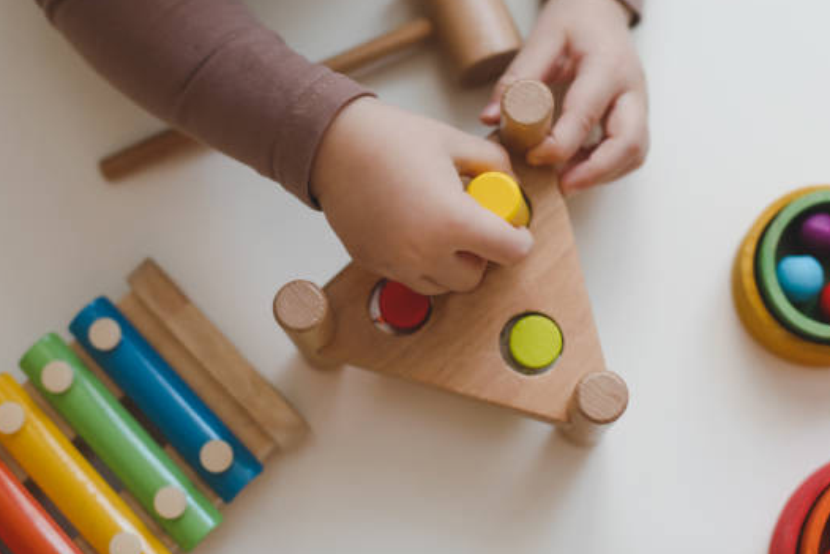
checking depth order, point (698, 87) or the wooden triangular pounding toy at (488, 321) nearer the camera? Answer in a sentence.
I'd say the wooden triangular pounding toy at (488, 321).
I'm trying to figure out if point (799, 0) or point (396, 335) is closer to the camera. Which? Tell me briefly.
Point (396, 335), it seems.
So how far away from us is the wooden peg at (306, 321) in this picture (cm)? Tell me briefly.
Around 54.9 centimeters.
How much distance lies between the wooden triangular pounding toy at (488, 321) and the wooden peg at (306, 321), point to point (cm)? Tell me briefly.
Around 8.5 centimeters.
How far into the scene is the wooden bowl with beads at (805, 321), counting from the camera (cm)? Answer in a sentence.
That's 59.9 centimeters.
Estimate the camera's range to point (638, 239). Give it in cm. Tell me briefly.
Roughly 64.4 centimeters.
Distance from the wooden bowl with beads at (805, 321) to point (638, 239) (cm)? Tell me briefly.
Approximately 9.6 centimeters.
